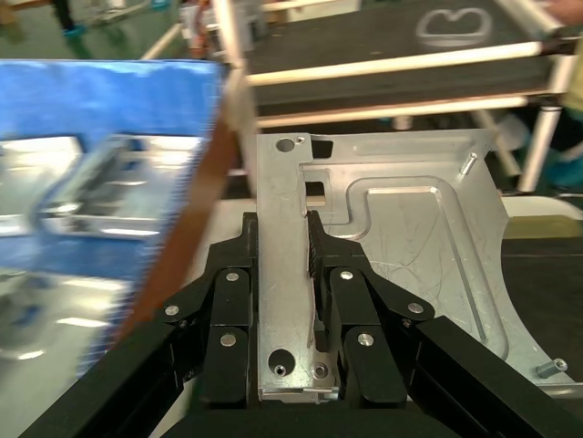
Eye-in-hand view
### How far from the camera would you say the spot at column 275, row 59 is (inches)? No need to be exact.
48

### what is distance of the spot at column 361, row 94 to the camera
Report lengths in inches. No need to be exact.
38

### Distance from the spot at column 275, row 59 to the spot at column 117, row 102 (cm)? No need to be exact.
95

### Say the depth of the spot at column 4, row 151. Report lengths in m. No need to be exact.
0.37

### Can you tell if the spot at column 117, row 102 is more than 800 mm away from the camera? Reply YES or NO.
NO

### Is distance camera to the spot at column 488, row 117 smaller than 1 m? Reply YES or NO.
NO

